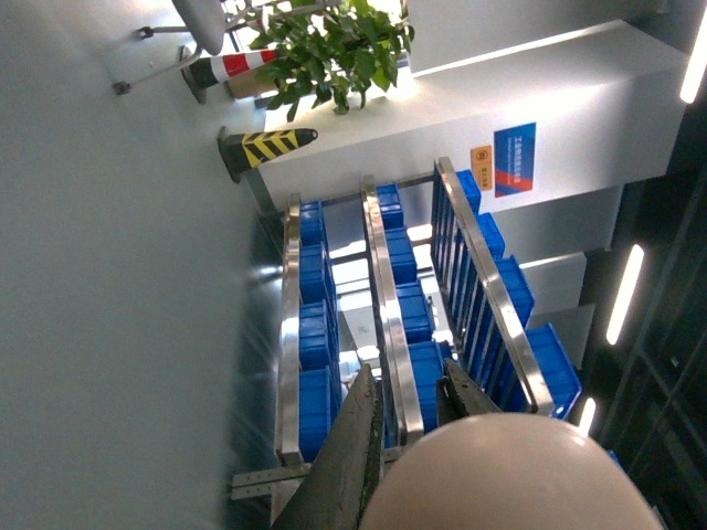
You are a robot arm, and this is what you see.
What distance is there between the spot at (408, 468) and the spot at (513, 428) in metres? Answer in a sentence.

The real-world distance between the spot at (408, 468) and the spot at (513, 428) is approximately 0.019 m.

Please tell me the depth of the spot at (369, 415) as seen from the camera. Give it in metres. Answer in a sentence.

Looking through the camera, the spot at (369, 415) is about 0.085 m away.

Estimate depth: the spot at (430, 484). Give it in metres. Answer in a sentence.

The range from the camera to the spot at (430, 484) is 0.070 m.

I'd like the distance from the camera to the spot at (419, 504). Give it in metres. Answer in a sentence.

The distance from the camera to the spot at (419, 504) comes out to 0.069 m.

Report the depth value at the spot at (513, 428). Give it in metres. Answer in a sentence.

From the lens, the spot at (513, 428) is about 0.076 m away.

